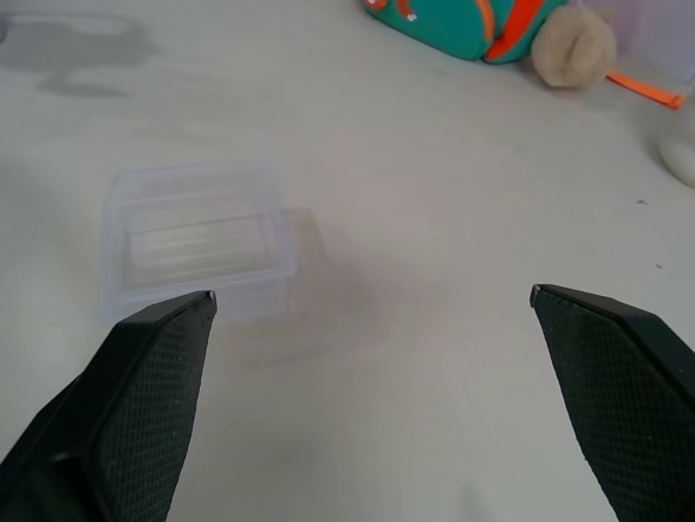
**Question:** Is it the spot at <552, 23> or the spot at <586, 399> that's closer to the camera?
**Answer:** spot at <586, 399>

**Question:** Work out which of the spot at <566, 297> and the spot at <122, 468> is closer to the camera.
**Answer:** spot at <122, 468>

**Question:** Which is at less depth: the spot at <590, 23> or the spot at <508, 63>?
**Answer:** spot at <590, 23>

